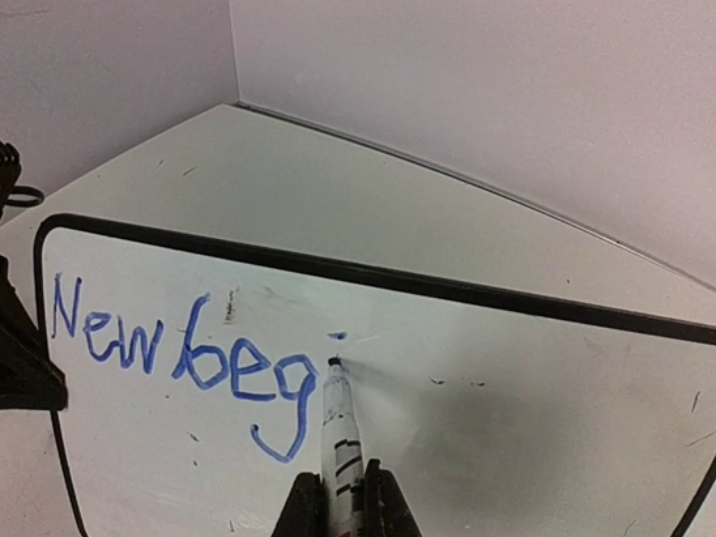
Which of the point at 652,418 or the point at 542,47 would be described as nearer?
the point at 652,418

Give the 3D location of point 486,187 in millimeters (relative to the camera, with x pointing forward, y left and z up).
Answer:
(595, -176, 110)

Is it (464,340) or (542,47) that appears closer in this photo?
(464,340)

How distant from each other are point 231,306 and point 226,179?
449 mm

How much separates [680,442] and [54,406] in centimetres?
27.0

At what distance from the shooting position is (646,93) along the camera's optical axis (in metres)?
0.40

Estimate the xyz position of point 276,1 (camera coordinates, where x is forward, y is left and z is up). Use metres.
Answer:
(0.621, 0.126, 0.421)

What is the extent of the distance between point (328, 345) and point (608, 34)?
462 mm

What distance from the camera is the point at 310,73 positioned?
67.0cm

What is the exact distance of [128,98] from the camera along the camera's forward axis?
61.3 cm

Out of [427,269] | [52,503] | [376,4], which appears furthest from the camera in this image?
[376,4]

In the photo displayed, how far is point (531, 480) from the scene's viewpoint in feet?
0.46

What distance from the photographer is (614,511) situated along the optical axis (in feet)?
0.45

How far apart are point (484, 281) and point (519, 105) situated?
238 millimetres

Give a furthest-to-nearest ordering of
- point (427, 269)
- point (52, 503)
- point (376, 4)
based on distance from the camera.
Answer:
point (376, 4), point (427, 269), point (52, 503)

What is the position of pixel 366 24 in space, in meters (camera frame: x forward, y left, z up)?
(0.560, -0.014, 0.336)

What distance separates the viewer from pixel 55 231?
0.16 meters

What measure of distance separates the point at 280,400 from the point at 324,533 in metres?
0.09

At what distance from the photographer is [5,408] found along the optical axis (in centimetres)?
17.3

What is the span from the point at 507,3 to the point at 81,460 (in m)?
0.57

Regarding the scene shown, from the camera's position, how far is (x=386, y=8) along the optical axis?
1.734ft

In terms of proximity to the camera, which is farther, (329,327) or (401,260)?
(401,260)

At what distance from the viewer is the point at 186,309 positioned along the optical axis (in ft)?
0.51
